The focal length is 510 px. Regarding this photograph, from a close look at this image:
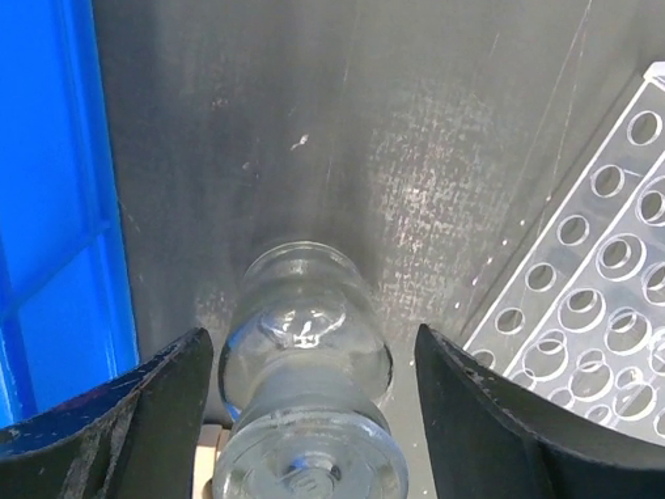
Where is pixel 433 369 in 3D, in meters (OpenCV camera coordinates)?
(0.025, 0.030, 0.127)

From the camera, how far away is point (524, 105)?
0.166 metres

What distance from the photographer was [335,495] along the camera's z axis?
0.098m

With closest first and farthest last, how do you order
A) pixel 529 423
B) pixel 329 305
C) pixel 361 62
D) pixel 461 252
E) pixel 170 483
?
pixel 529 423 < pixel 170 483 < pixel 329 305 < pixel 361 62 < pixel 461 252

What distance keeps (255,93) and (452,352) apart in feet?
0.315

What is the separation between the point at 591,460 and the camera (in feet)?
0.196

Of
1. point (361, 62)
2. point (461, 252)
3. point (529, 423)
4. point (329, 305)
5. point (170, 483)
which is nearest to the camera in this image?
point (529, 423)

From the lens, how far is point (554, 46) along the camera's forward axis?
161mm

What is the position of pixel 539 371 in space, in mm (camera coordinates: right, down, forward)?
(67, 39, 165)

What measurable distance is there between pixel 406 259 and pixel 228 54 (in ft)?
0.288

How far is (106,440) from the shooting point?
7.6 cm

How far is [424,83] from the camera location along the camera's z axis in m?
0.161

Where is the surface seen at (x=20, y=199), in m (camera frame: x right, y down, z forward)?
(-0.061, -0.010, 0.099)

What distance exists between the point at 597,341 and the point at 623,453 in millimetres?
114

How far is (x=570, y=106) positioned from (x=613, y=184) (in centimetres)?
3.0

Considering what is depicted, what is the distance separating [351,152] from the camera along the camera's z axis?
0.166 meters

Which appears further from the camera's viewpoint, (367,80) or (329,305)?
(367,80)

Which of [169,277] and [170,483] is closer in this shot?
[170,483]

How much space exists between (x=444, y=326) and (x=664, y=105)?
0.101 metres

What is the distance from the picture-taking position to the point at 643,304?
17.0cm

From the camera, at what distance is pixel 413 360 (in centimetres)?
19.4

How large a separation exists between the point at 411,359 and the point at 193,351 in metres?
0.094

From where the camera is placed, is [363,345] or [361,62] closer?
[363,345]
